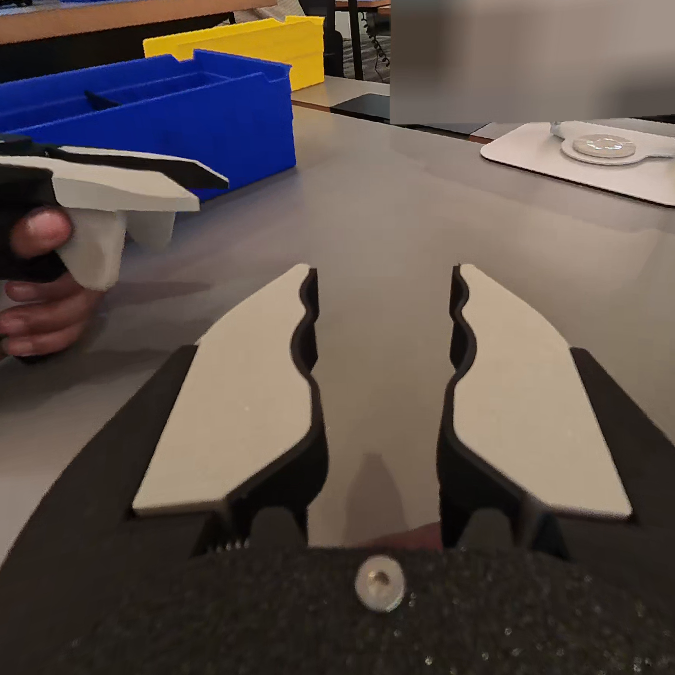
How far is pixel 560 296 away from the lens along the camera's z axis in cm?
25.7

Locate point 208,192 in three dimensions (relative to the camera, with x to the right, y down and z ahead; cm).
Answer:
(-12.6, -14.8, 41.8)

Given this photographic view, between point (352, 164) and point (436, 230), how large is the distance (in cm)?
17.6

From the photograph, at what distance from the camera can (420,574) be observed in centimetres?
5.2

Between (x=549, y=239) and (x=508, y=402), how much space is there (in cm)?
28.2

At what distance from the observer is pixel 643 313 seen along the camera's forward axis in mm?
235

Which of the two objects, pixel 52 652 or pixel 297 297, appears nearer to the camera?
pixel 52 652

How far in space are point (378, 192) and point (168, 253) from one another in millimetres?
199

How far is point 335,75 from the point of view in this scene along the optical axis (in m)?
1.32

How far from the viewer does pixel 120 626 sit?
2.05 inches

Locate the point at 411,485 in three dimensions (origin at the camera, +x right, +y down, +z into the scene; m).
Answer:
(0.035, 0.065, 0.188)

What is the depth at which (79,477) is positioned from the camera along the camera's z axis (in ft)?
0.24

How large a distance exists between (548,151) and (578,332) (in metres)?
0.29

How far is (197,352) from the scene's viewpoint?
9.5cm

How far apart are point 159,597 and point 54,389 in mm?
251

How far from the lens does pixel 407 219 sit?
13.88 inches

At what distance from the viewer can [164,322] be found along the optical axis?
0.29 meters

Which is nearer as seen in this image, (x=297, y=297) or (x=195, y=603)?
(x=195, y=603)

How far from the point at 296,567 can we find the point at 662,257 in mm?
335

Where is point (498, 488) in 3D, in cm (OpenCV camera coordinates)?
(2.6, 2.4, 6.5)
